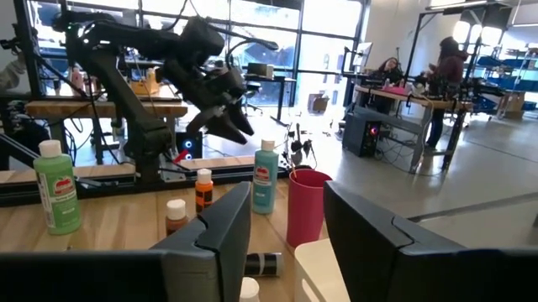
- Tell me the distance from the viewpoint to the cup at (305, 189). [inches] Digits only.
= 17.5
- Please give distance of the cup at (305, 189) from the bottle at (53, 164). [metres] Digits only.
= 0.405
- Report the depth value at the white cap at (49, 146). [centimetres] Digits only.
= 43.3
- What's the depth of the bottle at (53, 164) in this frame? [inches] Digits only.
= 17.0
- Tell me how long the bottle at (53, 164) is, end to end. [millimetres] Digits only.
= 164
